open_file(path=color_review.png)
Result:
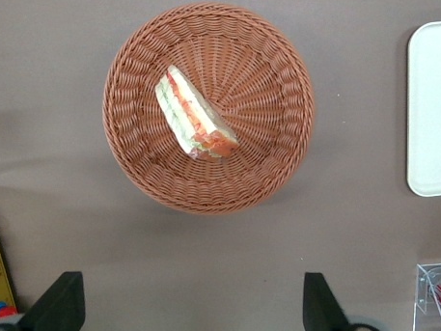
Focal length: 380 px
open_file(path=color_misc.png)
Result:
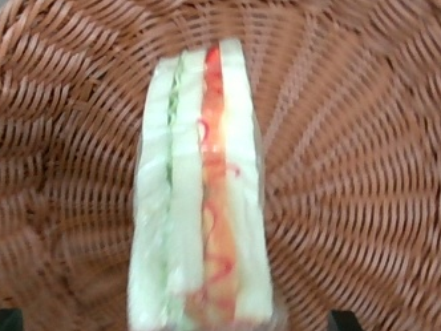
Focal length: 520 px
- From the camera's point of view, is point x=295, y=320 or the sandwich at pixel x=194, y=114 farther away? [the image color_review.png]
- Point x=295, y=320 sits farther back.
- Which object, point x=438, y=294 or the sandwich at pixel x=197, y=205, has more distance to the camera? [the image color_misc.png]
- The more distant is point x=438, y=294.
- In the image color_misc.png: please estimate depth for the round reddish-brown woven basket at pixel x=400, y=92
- It's about 28.0 cm away.
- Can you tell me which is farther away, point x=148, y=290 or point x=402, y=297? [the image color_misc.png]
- I think point x=402, y=297.
